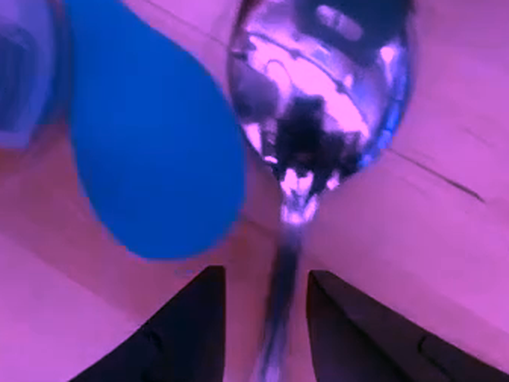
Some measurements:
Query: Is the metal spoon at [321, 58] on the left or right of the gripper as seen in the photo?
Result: Right
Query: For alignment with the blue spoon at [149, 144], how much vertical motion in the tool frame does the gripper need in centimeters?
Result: 2.9 cm up
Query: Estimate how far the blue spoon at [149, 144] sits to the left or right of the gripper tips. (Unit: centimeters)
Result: 2.7 cm left
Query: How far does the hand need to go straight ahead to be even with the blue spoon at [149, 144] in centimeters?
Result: About 1.4 cm
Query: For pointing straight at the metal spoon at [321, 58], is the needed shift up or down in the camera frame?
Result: Up
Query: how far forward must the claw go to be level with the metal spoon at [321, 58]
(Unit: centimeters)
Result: About 1.6 cm
